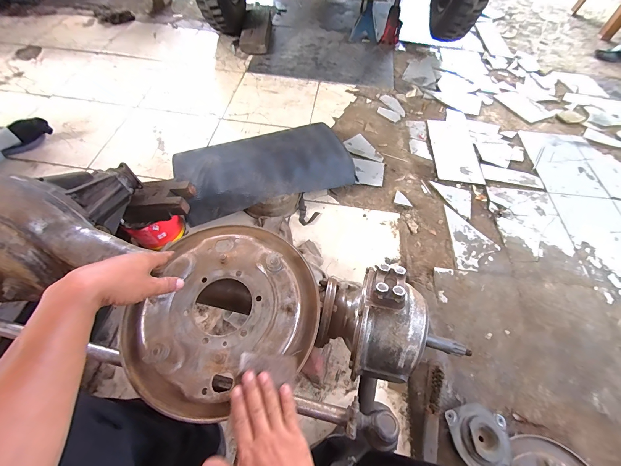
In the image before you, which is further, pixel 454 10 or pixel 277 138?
pixel 454 10

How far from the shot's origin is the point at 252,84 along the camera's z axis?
1395mm

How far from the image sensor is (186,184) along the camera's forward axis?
743 millimetres

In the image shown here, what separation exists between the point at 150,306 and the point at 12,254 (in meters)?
0.26

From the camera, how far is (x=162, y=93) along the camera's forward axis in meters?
1.31

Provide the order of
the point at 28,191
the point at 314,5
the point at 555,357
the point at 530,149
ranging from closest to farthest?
the point at 28,191
the point at 555,357
the point at 530,149
the point at 314,5

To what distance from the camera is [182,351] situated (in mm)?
405

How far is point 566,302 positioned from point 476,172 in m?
0.55

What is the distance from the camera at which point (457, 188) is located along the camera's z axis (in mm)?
1086

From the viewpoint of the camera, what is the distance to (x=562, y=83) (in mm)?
1523

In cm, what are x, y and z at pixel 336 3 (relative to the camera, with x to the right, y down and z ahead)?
(18.4, -163.4, 195.1)

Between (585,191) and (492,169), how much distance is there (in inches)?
14.12

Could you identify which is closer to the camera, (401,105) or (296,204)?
(296,204)

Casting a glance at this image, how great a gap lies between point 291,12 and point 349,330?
2.14 metres

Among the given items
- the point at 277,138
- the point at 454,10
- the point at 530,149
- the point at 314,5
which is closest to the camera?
the point at 277,138

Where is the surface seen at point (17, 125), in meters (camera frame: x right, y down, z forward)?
(-1.011, -0.372, 0.945)

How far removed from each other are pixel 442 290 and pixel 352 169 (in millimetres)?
509

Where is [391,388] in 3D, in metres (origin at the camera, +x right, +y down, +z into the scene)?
(0.207, 0.400, 0.704)

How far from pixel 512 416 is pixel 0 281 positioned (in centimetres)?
111.9

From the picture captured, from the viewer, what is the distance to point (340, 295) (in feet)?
1.62

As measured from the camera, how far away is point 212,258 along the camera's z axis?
482 mm

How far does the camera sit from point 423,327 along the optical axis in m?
0.43

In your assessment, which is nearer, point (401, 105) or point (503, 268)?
point (503, 268)
